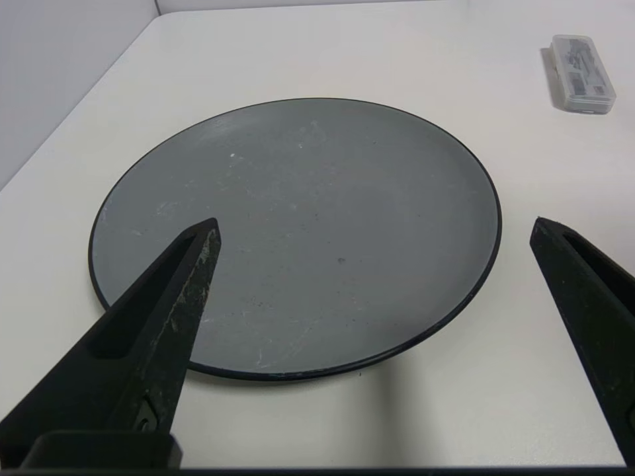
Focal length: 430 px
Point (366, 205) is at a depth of 26 centimeters.
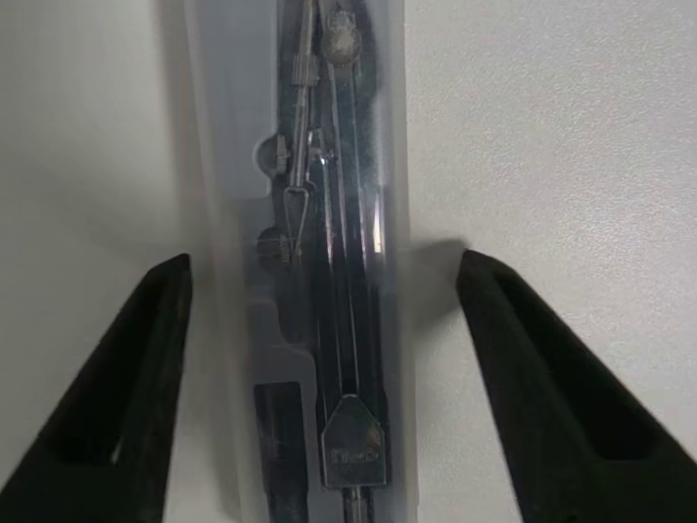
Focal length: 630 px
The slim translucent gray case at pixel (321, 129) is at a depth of 12 centimeters.
